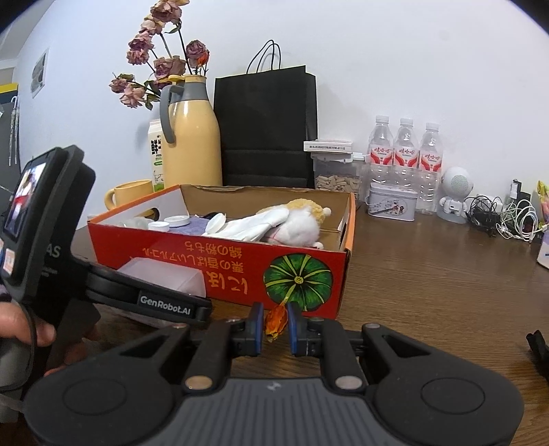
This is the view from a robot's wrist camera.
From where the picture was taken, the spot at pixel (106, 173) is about 95.6 cm away.
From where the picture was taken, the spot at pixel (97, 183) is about 100.5 cm away.
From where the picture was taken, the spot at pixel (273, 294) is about 22.4 cm away.
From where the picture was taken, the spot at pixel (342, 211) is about 39.4 cm away.
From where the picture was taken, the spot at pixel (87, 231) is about 45.0 cm away.
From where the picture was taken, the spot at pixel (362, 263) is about 31.9 cm away.
